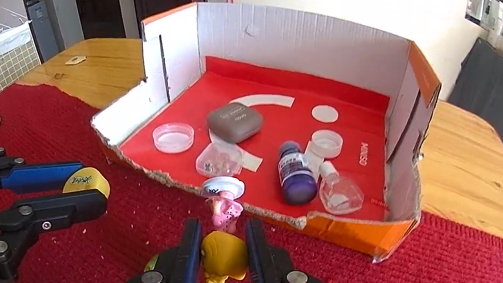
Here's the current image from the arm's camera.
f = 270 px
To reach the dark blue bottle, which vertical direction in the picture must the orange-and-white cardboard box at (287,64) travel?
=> Down.
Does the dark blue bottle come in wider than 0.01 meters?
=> Yes.
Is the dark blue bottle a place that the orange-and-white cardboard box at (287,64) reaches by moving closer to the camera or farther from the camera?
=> Closer.
